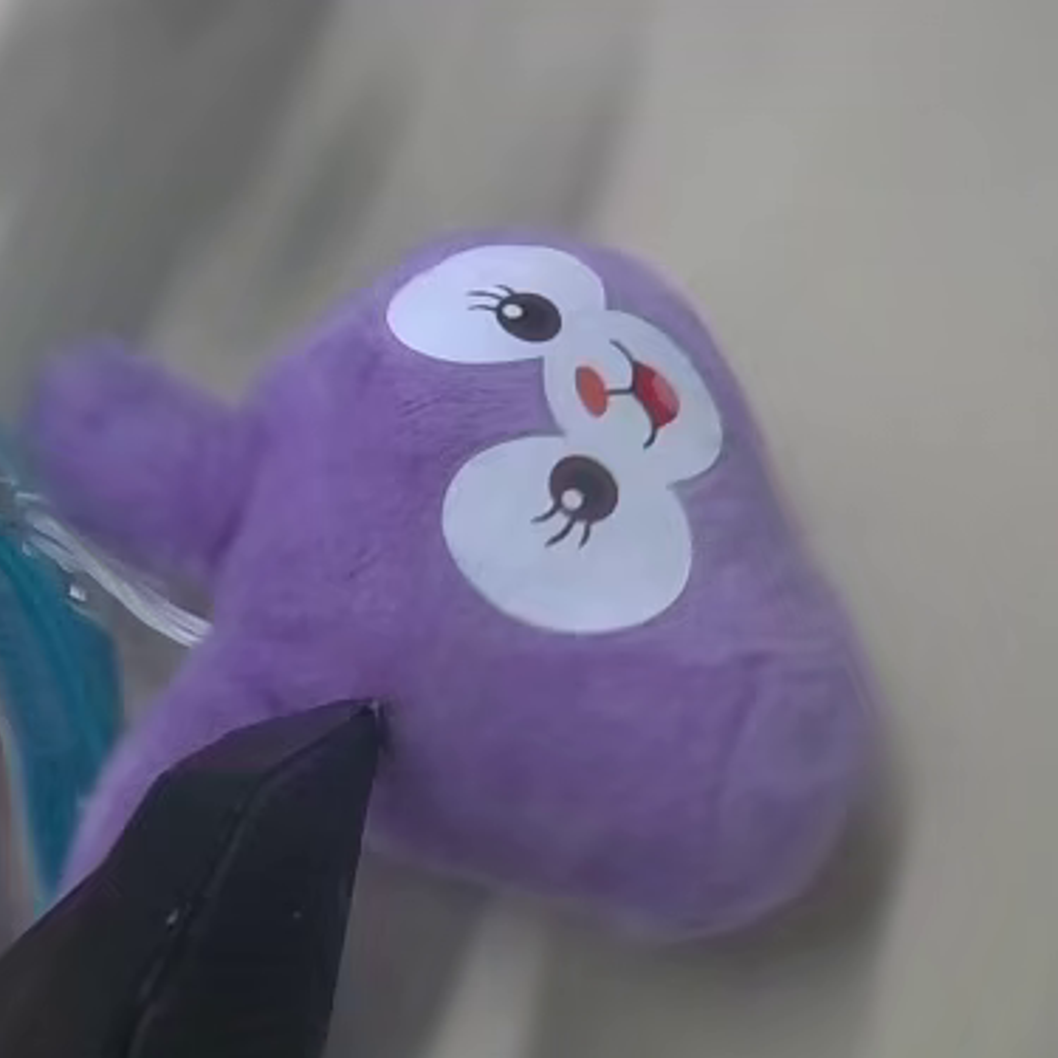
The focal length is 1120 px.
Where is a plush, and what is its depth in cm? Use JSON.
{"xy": [486, 514], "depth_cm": 11.6}
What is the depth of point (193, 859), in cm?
6.8
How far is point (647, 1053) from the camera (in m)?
0.127
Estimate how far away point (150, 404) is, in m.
0.134
